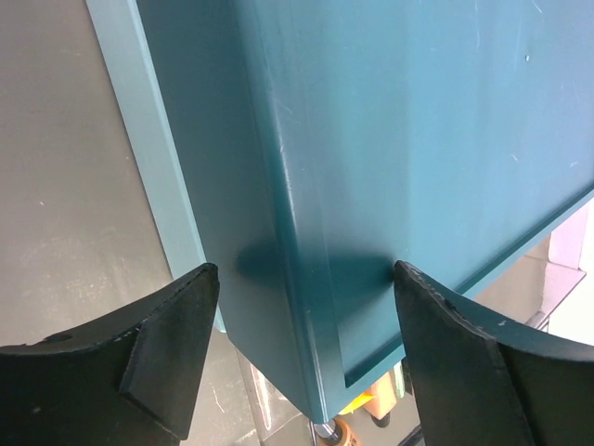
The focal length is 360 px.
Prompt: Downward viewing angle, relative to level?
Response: 51 deg.

